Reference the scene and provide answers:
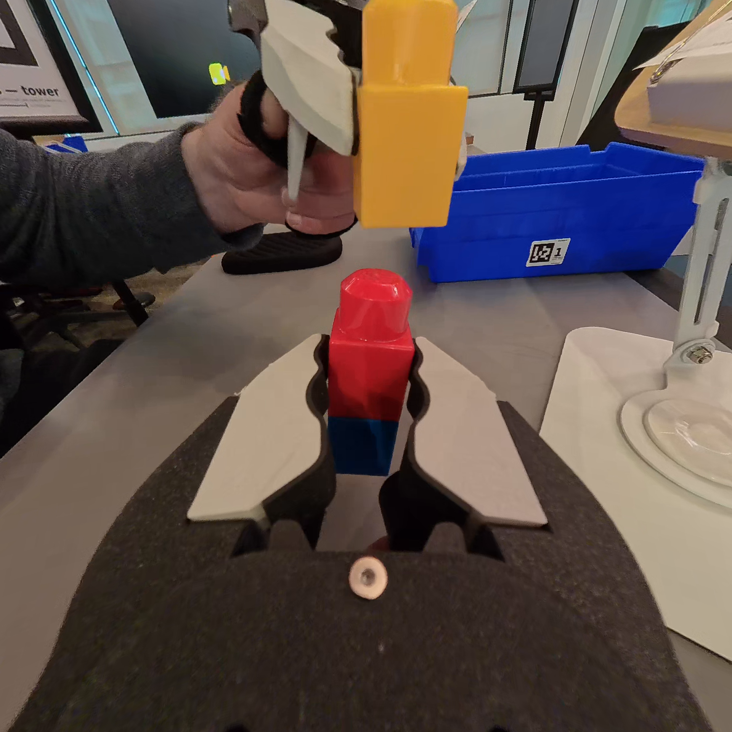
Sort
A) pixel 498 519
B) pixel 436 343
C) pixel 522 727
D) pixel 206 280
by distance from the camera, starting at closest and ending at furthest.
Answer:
pixel 522 727 < pixel 498 519 < pixel 436 343 < pixel 206 280

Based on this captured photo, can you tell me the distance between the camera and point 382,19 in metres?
0.082

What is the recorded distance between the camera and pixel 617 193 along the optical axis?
0.299 meters

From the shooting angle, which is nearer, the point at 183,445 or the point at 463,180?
the point at 183,445

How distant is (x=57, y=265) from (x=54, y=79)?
47.1 cm

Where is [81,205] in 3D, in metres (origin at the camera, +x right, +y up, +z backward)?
(-0.250, 0.141, -0.270)

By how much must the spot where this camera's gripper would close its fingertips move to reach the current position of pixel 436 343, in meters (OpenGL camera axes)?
(0.067, 0.011, -0.150)

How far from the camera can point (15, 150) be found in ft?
0.869

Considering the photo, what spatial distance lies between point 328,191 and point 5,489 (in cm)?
29.6

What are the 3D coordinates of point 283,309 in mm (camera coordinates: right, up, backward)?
(-99, 68, -368)

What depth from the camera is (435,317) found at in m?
0.327

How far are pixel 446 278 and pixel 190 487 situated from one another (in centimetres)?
36.2

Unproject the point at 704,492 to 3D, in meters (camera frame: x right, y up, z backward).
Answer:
(0.180, -0.067, -0.163)

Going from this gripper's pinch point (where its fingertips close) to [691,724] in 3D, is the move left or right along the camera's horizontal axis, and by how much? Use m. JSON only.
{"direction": "right", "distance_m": 0.041}

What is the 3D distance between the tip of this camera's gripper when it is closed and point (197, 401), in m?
0.190

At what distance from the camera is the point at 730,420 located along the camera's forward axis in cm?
19.0

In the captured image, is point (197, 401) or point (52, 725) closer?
point (52, 725)

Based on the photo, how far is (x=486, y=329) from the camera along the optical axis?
302 mm

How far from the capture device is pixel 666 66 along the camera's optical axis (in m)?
0.148

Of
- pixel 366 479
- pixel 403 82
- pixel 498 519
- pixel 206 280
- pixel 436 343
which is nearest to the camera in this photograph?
pixel 498 519

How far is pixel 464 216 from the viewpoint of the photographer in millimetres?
319

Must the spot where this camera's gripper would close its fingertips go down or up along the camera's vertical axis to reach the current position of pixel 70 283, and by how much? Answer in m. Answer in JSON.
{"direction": "up", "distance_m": 0.078}

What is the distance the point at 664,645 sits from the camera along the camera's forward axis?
0.046m

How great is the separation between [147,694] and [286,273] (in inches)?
17.83

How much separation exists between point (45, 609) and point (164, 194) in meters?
0.276

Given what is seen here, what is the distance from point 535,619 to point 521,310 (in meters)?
0.324

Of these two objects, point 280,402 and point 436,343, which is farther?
point 436,343
